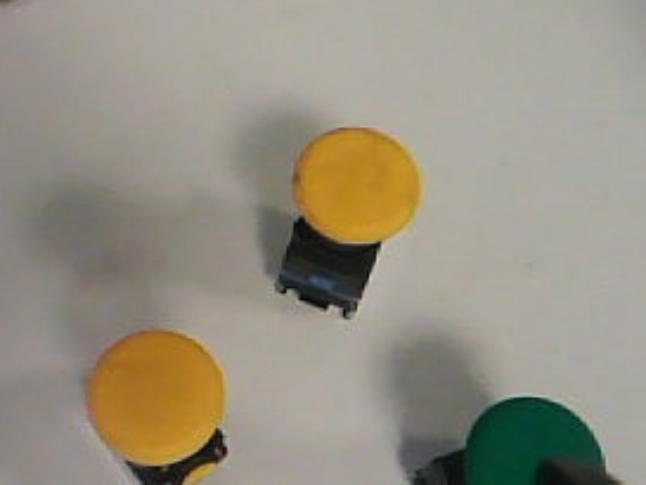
range to the spot at pixel (53, 147):
434 millimeters
viewer distance to the green-capped button near (517, 464):
333 millimeters
distance from the green-capped button near (517, 464) to the spot at pixel (53, 147):
211 millimeters
Euclidean the spot at pixel (595, 244)–the spot at pixel (474, 230):
45 millimeters
the spot at pixel (474, 230) depth estimate:
436 millimeters
